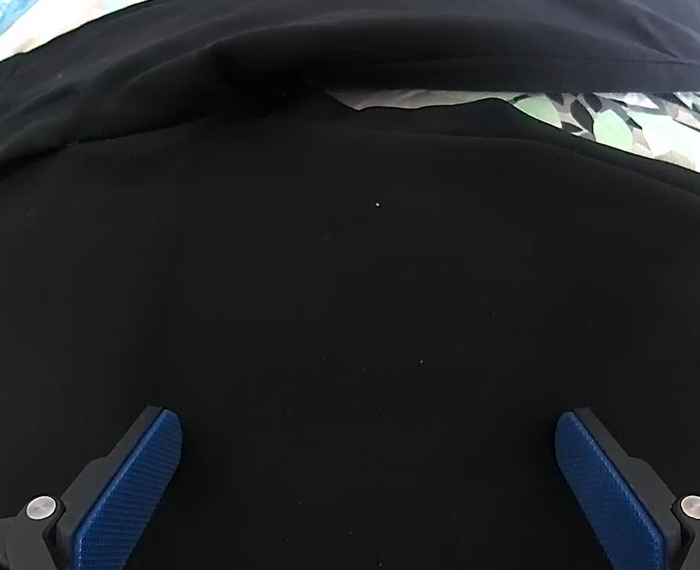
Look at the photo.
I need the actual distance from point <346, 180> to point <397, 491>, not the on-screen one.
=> ~8.8cm
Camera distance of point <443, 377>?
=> ~10.8cm
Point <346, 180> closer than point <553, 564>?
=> No
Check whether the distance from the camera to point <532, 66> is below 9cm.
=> No
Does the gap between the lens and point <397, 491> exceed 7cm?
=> Yes
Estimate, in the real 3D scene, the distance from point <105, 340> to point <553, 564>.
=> ~13.5cm
